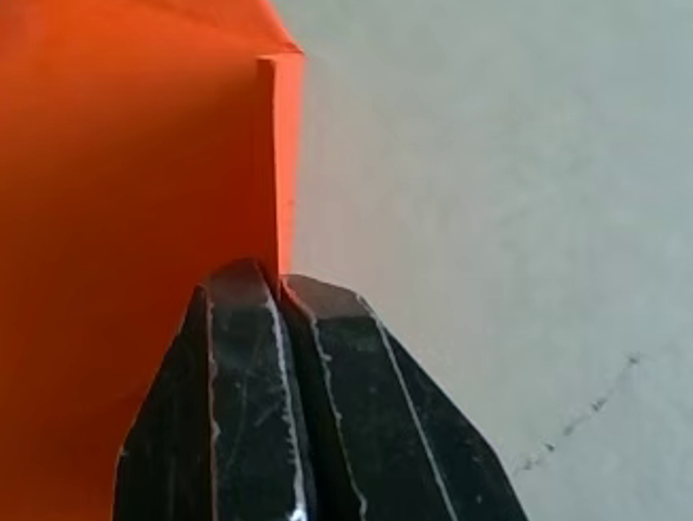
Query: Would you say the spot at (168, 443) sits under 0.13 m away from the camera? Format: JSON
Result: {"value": true}
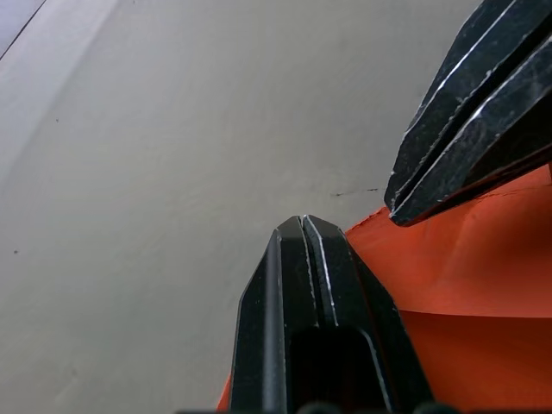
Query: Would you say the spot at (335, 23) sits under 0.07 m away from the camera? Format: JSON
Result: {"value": false}
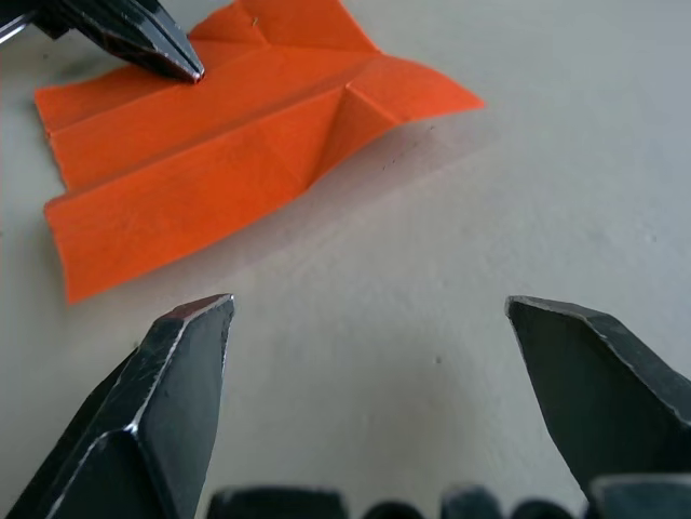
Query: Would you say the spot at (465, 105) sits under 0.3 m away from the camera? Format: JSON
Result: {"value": true}
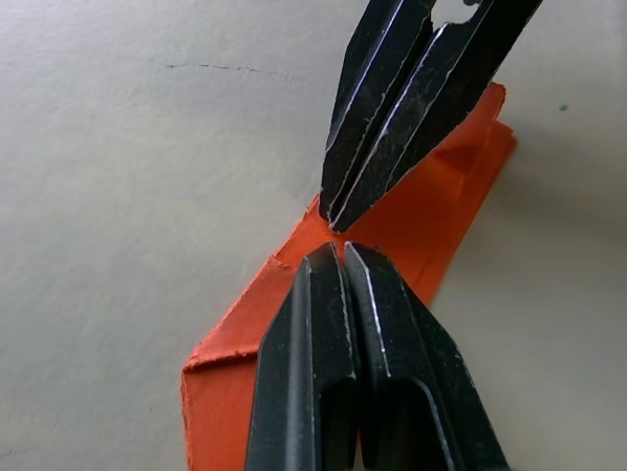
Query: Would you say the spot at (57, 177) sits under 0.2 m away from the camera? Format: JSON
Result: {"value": true}
